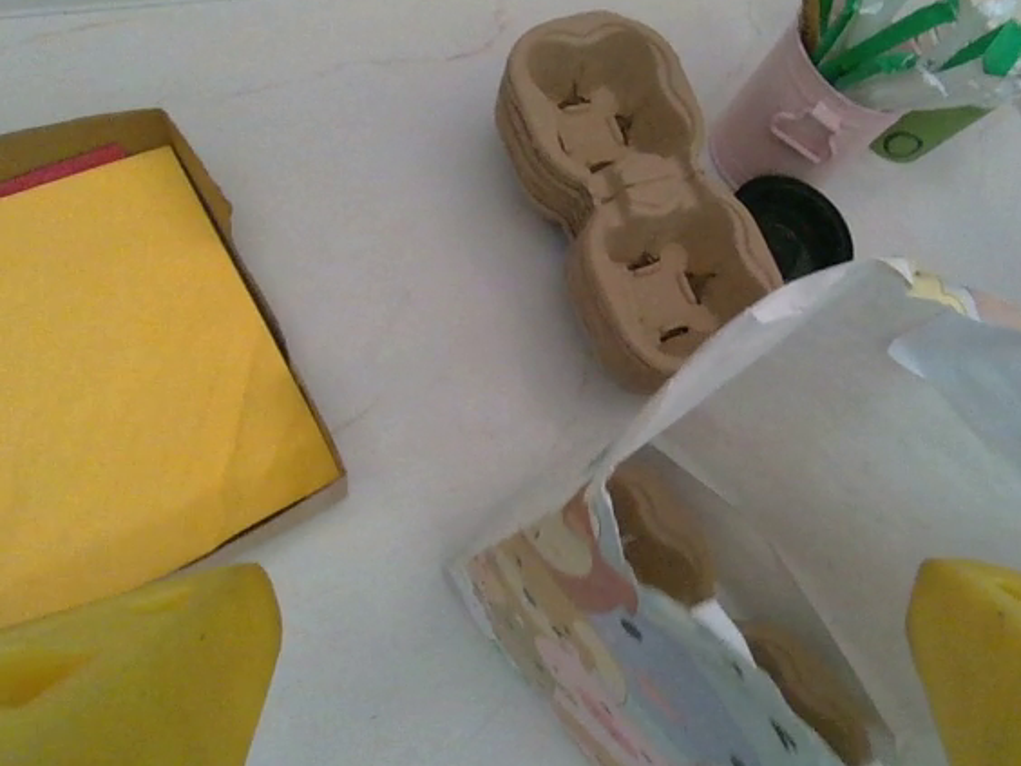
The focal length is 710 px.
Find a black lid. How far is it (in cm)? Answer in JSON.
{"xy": [802, 225], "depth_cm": 48.2}
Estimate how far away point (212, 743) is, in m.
0.080
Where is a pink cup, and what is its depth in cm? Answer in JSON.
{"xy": [790, 125], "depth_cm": 44.0}
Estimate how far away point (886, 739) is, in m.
0.340
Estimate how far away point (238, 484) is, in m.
0.330
